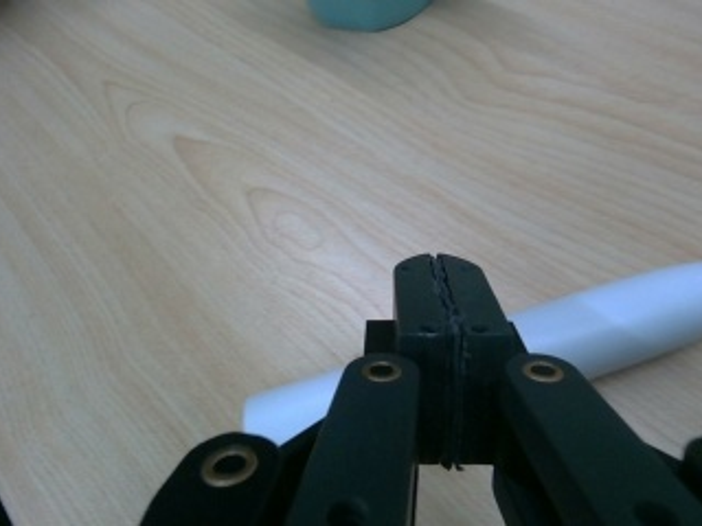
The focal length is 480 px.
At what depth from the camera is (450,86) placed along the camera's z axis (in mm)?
212

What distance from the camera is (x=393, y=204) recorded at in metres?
0.187

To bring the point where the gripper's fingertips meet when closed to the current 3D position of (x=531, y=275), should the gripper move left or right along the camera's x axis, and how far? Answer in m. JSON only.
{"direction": "right", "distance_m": 0.043}

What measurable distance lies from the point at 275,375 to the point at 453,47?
172mm

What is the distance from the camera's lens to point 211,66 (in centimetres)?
25.8

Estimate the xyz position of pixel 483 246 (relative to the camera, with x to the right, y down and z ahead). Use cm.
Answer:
(4.8, -0.6, 16.9)

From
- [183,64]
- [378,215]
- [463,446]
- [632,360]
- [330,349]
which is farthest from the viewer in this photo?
[183,64]

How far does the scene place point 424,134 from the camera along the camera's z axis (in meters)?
0.202

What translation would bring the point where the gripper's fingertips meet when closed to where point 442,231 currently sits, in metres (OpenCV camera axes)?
(0.015, -0.018, 0.065)

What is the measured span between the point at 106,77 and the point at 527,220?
24.0 centimetres

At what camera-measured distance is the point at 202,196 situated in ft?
0.697

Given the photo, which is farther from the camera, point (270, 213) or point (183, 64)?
point (183, 64)

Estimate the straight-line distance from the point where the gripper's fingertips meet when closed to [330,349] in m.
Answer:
0.062

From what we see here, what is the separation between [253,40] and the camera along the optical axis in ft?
0.860

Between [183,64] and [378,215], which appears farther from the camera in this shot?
[183,64]

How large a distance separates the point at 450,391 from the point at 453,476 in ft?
0.226

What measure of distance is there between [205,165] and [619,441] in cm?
20.5

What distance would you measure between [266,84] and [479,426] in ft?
0.694

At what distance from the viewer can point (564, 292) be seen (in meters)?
0.153

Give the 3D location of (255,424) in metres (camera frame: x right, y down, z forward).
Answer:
(-0.025, 0.043, 0.130)

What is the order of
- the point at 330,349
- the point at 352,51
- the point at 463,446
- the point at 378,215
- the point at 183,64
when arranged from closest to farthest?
the point at 463,446
the point at 330,349
the point at 378,215
the point at 352,51
the point at 183,64

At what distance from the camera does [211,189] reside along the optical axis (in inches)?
8.40

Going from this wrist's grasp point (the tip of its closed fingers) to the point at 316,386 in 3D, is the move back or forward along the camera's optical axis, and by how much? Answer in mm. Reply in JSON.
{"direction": "forward", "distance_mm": 23}

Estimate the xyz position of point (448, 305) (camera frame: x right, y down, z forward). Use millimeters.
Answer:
(18, 8, 86)

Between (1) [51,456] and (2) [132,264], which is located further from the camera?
(2) [132,264]

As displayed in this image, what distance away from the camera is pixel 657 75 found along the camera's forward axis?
0.190 m

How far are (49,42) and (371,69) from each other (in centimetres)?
20.9
